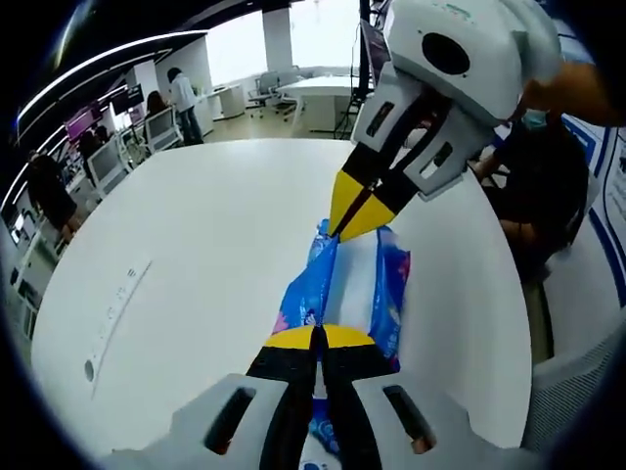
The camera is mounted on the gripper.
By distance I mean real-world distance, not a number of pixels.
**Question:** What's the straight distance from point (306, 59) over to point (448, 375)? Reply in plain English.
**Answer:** Roughly 495.1 centimeters in a straight line.

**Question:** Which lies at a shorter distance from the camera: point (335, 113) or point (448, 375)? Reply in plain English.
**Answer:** Looks like point (448, 375).

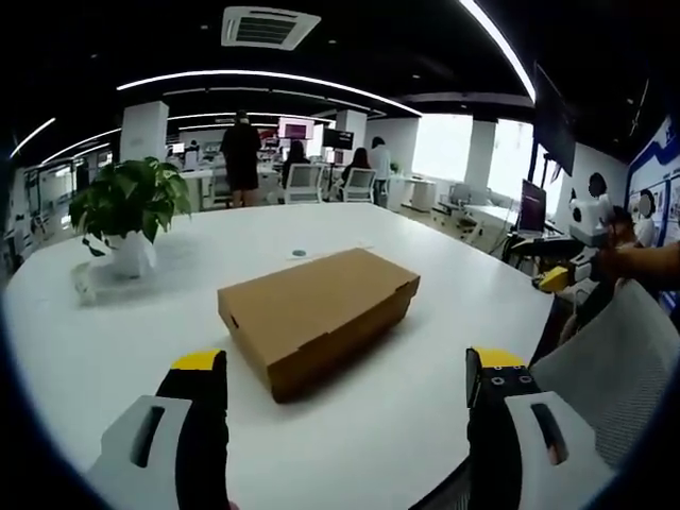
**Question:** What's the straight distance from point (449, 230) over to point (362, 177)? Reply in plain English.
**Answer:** Roughly 199.1 centimeters in a straight line.

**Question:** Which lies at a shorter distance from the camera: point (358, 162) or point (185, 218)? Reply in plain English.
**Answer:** Looks like point (185, 218).

